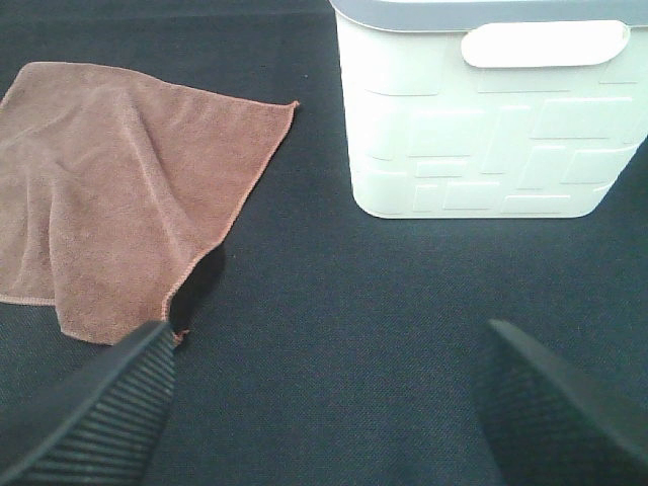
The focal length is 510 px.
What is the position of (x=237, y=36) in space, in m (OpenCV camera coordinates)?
(-0.110, -0.238, 0.643)

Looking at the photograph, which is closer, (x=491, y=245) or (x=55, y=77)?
(x=491, y=245)

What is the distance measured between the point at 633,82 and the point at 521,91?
6.6 centimetres

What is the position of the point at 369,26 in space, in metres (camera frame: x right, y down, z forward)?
(0.026, -0.115, 0.296)

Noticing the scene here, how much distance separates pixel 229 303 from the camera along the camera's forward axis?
0.411 meters

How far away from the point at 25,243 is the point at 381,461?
0.351 m

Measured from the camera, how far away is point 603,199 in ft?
1.536

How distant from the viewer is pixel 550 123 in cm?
34.8

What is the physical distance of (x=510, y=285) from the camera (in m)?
0.414

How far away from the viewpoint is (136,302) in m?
0.410

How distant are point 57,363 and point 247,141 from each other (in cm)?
26.8

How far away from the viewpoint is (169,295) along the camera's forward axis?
0.396m

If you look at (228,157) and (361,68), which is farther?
(228,157)

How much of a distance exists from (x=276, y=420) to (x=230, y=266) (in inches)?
5.38

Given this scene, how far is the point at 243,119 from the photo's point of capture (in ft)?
1.799

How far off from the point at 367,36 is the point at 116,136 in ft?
1.097

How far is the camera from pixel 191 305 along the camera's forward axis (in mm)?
411

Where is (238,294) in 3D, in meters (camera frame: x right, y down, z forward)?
(-0.070, 0.056, 0.415)

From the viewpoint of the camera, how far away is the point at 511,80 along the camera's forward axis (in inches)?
12.51

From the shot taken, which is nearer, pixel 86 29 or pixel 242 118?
pixel 242 118

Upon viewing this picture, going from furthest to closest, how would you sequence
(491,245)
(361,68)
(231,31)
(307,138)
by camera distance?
(231,31) > (307,138) > (491,245) > (361,68)

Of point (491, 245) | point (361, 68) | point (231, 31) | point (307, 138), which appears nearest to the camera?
point (361, 68)

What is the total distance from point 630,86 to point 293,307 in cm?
27.9
